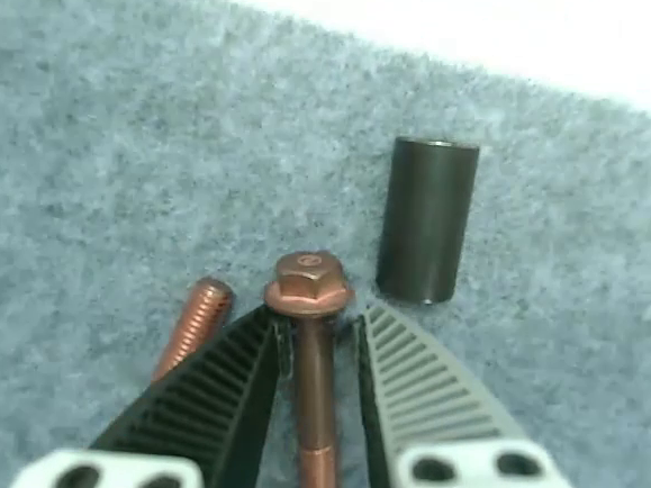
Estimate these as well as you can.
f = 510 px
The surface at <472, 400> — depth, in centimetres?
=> 8.8
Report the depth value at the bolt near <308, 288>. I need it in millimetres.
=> 108
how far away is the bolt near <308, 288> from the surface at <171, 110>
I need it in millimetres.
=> 50
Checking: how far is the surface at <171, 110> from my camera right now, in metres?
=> 0.112
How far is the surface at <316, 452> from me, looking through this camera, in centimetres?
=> 12.2
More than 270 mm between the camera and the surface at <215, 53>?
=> Nope
